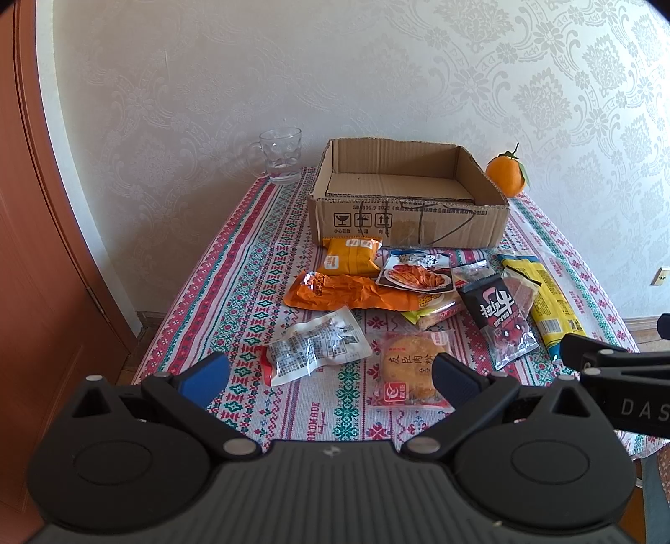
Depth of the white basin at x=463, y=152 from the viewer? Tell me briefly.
The camera can't see the white basin from here.
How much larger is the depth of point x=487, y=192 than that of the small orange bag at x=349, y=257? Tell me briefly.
Close to 3.0 inches.
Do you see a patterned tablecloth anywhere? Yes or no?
yes
